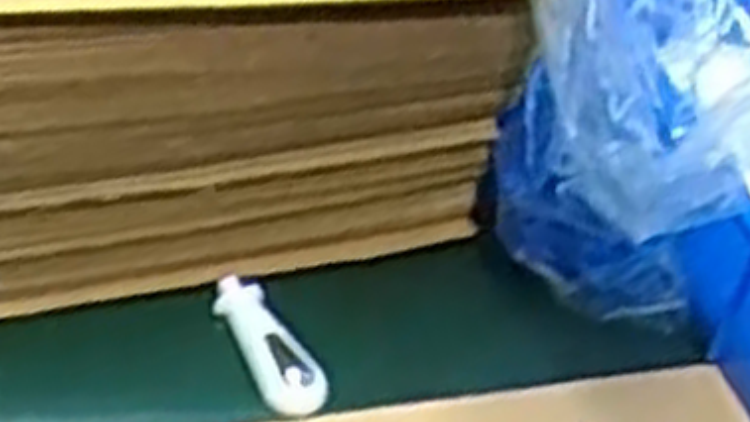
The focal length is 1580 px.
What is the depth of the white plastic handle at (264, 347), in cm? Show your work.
Opposite edges: (230, 275), (310, 417)
Real size ≈ 7.1 cm
Size in the image = √((310 − 230)² + (417 − 275)²) = 163 px
Distance = focal length × real size / size in the image = 1580 × 7.1 / 163 = 68.8 cm
